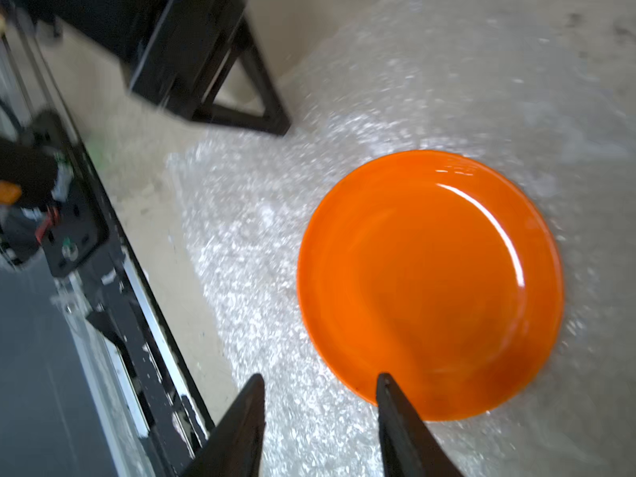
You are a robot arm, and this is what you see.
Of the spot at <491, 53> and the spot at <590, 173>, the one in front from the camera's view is the spot at <590, 173>.
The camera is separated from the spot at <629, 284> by 14.8 cm.
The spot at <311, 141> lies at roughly 22.1 cm from the camera.
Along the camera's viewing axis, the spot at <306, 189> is 21.6 cm out.
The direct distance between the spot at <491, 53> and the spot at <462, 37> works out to 2.5 cm.
